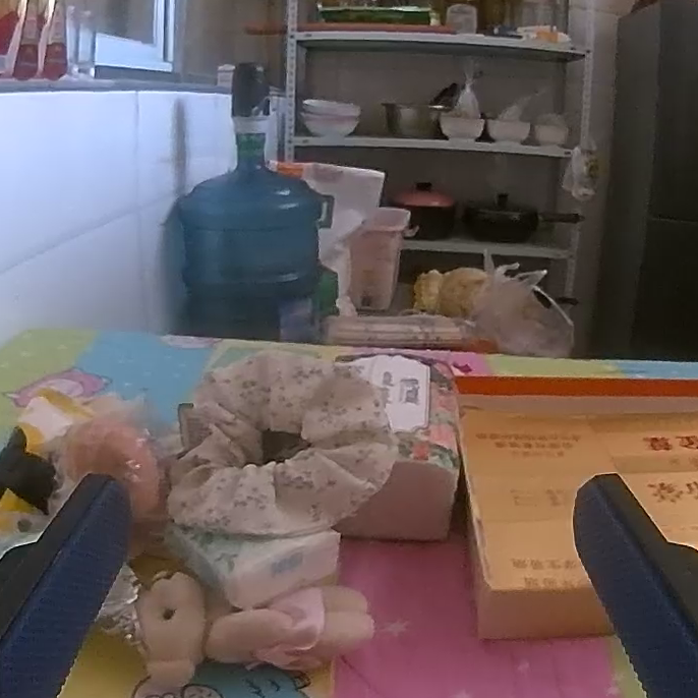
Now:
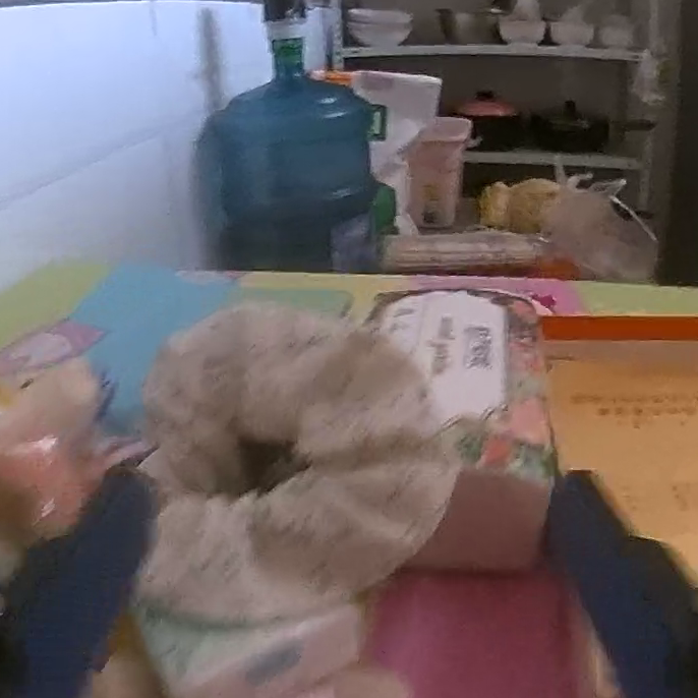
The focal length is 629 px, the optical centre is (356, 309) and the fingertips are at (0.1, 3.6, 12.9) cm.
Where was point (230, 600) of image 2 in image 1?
[260, 523]
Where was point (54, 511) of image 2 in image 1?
[138, 476]
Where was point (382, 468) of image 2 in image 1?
[352, 446]
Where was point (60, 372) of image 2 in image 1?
[104, 398]
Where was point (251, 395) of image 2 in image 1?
[273, 404]
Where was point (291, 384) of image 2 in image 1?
[298, 397]
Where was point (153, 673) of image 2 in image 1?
[203, 583]
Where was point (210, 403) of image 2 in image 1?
[244, 410]
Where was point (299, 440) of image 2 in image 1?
[302, 430]
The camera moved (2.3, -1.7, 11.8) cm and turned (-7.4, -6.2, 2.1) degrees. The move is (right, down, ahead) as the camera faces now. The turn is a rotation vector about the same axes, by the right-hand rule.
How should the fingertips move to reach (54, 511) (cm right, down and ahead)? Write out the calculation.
Same point in image 1: (138, 476)
Lens distortion: too large to triangulate
Depth by eye ≈ 16.9 cm
Right of the camera ≈ -9.2 cm
Down from the camera ≈ 6.2 cm
Offset = (right, down, depth) − fingertips = (-9.2, 6.2, 16.9) − (0.1, 3.6, 12.9) = (-9.3, 2.6, 4.0) cm
Between the fingers? no
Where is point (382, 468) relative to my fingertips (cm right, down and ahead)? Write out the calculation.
Same point in image 1: (352, 446)
Lens distortion: small
With the camera's turn undone = (352, 446) rotated by (7.4, 6.2, -2.1) degrees = (423, 362)
Disparity in y = 362 − 468 = -106 px
Pixels from centre = 362 − 309 = 53 px
Depth = (focal length × move down − pixels from centre × move ahead) / disparity = (629 × (-1.7) − 53 × 11.8) / (-106) = (-1069.3 − 625.4) / (-106) = -1694.7 / (-106) = 16.0 cm
Right of the camera = (x − centre x) × depth / focal length = (382 − 356) × 16.0 / 629 = 0.7 cm
Down from the camera = (y − centre y) × depth / focal length = (468 − 309) × 16.0 / 629 = 4.0 cm
Offset = (right, down, depth) − fingertips = (0.7, 4.0, 16.0) − (0.1, 3.6, 12.9) = (0.6, 0.4, 3.1) cm
Between the fingers? no
